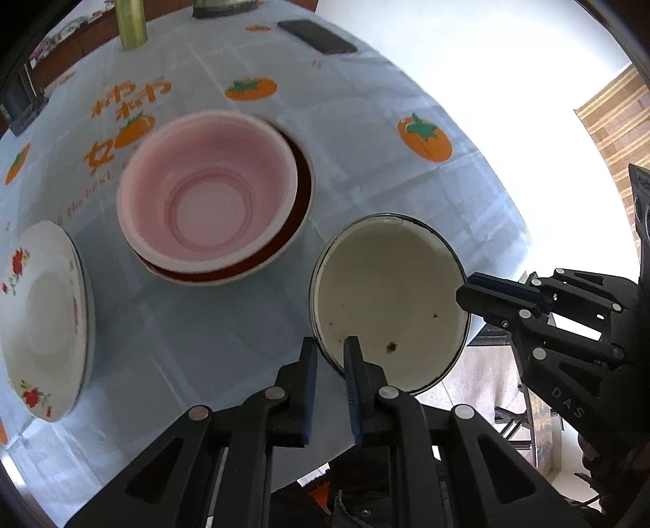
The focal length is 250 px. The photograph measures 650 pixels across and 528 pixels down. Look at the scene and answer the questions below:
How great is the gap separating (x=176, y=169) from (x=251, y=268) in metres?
0.109

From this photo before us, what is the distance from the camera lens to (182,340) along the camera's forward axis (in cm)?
16.6

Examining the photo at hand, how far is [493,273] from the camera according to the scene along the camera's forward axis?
24.9cm

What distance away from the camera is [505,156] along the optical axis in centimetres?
56.7

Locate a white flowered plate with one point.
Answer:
(41, 317)

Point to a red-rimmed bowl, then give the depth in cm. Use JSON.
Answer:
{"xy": [302, 178], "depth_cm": 14.7}

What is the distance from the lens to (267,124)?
0.488ft

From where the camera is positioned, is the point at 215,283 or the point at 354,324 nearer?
the point at 215,283

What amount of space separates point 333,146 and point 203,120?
0.136 meters

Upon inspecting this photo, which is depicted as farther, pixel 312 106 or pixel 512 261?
pixel 512 261

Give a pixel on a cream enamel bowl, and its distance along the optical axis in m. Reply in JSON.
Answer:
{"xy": [389, 296], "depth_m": 0.179}

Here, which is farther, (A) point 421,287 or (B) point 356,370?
(A) point 421,287

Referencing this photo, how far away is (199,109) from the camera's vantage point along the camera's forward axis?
205 millimetres

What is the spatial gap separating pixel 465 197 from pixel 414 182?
77 mm

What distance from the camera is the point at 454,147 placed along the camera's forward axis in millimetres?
280

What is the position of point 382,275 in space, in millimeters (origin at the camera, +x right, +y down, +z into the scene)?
(39, -3, 175)

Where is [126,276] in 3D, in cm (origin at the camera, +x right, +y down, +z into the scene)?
(-17.0, -0.3, 16.2)

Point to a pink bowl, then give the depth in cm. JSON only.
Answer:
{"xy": [207, 190], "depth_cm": 17.5}

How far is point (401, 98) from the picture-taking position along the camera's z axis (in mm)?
279

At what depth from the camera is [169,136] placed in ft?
0.411

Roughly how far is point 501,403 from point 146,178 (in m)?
1.741
